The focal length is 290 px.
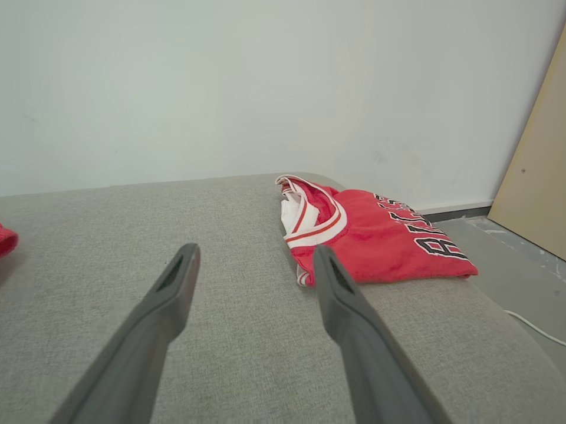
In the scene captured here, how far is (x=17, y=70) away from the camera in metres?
0.499

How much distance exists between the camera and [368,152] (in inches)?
33.76

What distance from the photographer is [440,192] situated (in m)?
1.055

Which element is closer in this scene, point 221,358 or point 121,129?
point 221,358

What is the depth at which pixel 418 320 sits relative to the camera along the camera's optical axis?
0.829 feet

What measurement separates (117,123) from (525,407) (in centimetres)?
73.9

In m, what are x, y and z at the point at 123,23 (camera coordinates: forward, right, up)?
(0.520, -0.304, 0.362)

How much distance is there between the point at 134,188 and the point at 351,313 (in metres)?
0.417

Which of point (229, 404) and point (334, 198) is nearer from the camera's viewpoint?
point (229, 404)

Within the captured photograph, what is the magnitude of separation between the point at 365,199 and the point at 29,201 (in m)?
0.458

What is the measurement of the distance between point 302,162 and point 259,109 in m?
0.190

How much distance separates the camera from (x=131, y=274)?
0.816ft

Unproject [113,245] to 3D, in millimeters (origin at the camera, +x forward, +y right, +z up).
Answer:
(281, -172, -35)

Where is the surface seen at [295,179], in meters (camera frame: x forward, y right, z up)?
(0.394, 0.016, 0.044)

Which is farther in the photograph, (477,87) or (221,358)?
(477,87)

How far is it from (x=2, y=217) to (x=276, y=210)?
346mm

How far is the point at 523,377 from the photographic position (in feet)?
0.735

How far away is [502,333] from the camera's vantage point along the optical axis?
25.7 cm

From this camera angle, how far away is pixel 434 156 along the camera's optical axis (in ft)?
3.138

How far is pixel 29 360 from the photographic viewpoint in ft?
0.585

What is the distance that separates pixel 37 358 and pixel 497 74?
3.773 ft

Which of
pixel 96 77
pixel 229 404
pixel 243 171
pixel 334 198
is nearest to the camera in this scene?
pixel 229 404

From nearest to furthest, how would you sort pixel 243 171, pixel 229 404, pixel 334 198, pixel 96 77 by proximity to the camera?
pixel 229 404 < pixel 334 198 < pixel 96 77 < pixel 243 171
